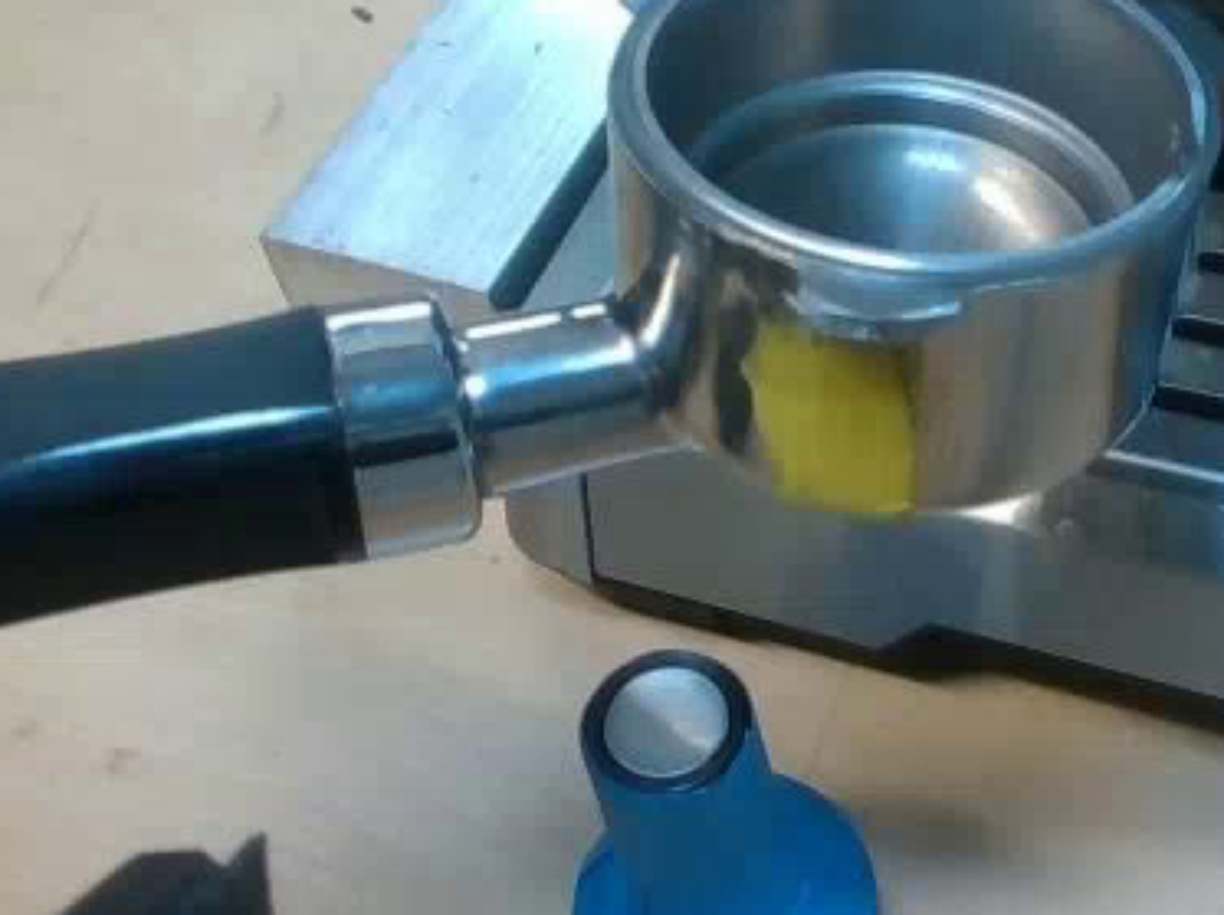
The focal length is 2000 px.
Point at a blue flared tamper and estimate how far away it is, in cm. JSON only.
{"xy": [707, 903], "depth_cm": 30.1}
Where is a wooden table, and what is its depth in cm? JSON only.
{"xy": [50, 67], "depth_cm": 50.2}
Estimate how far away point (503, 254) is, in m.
0.369
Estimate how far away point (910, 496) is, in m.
0.194
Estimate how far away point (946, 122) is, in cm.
22.5
